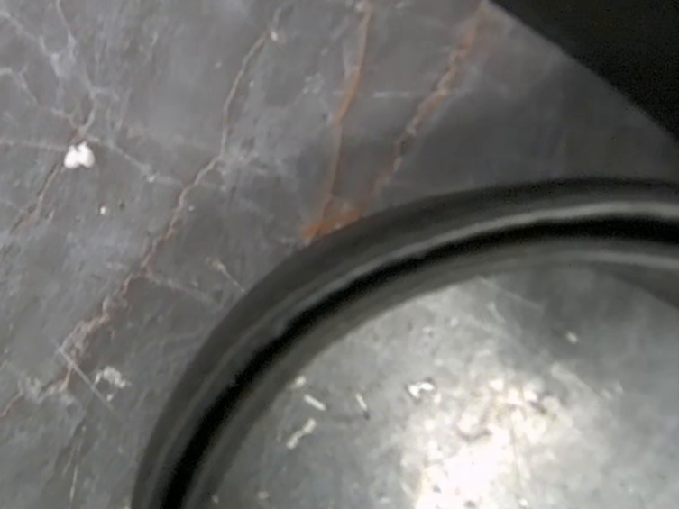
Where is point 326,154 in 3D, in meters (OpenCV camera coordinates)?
(-0.003, -0.016, 0.107)

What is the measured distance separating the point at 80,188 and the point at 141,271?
0.059 feet

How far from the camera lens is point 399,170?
109 mm

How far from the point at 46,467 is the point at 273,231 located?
5.9cm

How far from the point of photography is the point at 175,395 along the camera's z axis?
0.340 feet

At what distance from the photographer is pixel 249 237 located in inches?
4.19

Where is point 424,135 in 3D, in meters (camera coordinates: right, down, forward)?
(0.013, -0.019, 0.109)

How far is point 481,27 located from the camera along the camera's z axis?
109 millimetres

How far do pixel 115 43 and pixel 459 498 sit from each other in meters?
0.094

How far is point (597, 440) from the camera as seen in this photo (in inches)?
4.57

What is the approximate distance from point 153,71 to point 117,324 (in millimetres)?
44

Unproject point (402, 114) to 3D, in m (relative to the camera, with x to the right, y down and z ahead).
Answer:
(0.009, -0.022, 0.108)

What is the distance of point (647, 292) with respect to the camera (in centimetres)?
11.5

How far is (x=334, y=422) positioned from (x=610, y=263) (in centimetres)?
4.8

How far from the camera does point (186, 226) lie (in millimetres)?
105

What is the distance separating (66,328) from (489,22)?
0.088 m

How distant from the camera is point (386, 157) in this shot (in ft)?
0.356

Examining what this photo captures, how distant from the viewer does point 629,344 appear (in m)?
0.115
